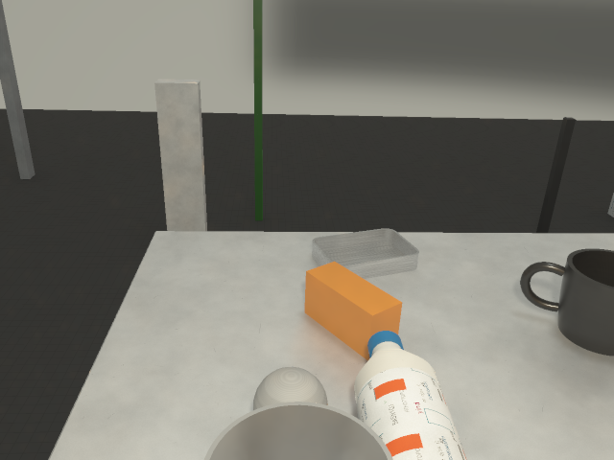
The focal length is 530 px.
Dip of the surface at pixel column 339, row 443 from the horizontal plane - 89 degrees
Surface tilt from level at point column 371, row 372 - 44 degrees
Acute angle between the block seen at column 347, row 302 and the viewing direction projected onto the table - 38 degrees
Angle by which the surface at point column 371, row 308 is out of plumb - 89 degrees
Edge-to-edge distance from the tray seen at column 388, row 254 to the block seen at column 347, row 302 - 4.3 cm
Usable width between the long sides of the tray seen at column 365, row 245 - 7.6 cm
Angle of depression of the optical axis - 25 degrees
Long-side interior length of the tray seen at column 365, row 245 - 11.4 cm
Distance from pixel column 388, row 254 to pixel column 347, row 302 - 20.5 cm
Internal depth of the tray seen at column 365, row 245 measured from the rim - 1.9 cm
